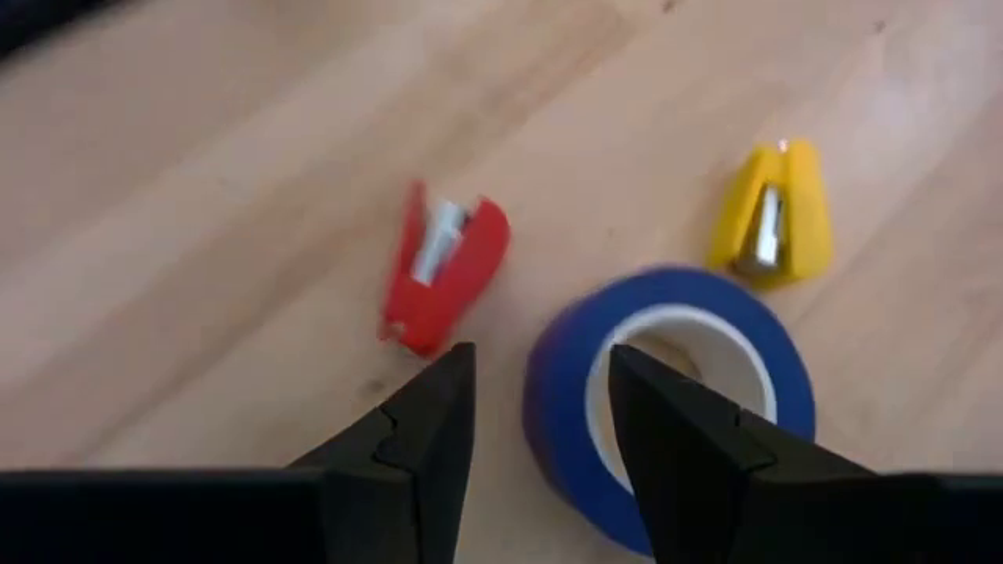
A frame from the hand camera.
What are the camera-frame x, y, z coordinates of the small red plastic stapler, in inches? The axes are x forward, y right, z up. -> [4.5, -0.5, 0.1]
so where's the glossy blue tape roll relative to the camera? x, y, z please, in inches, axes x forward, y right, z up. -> [4.2, 0.6, -0.9]
